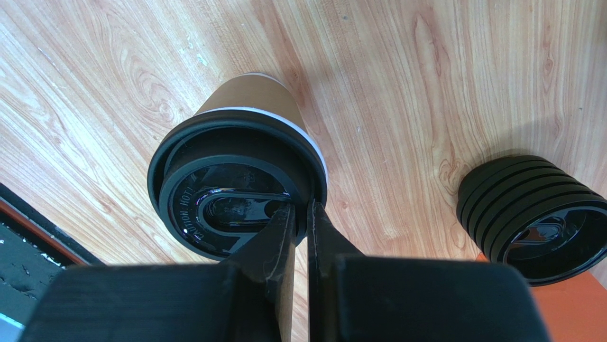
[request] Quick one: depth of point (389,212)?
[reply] The depth is 304mm.
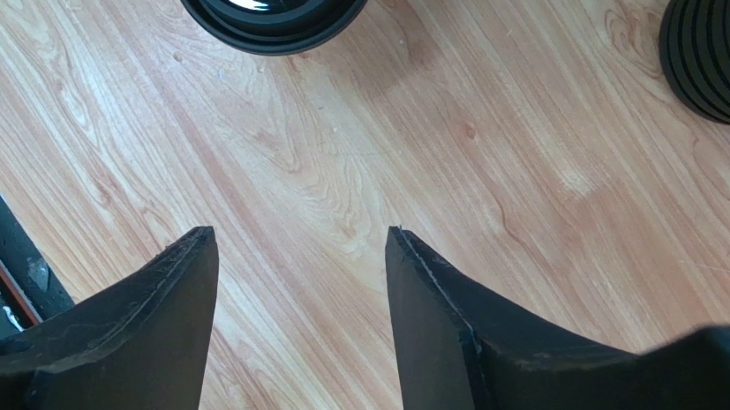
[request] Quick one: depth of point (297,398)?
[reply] The depth is 355mm.
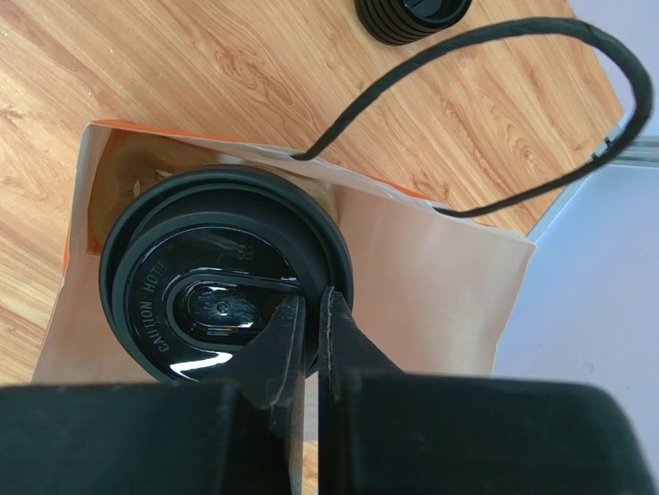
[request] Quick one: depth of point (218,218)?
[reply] The depth is 137mm.
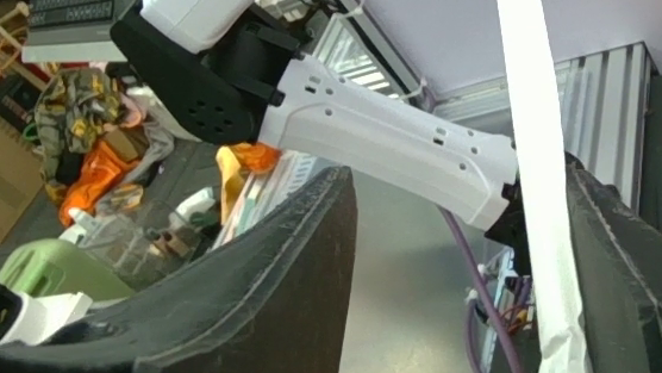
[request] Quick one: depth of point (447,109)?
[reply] The depth is 977mm.
